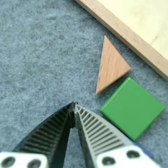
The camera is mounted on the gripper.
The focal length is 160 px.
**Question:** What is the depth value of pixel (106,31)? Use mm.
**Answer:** It's roughly 133 millimeters from the lens.

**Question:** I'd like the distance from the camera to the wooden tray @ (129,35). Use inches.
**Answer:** 4.9 inches, roughly.

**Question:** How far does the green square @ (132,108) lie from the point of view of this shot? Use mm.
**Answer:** That's 116 millimeters.

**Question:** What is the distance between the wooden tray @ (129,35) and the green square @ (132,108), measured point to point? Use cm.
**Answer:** 5.7 centimeters

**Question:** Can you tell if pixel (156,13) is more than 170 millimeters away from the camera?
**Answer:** no

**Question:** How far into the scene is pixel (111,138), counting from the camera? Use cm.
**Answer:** 8.6 centimeters or so.

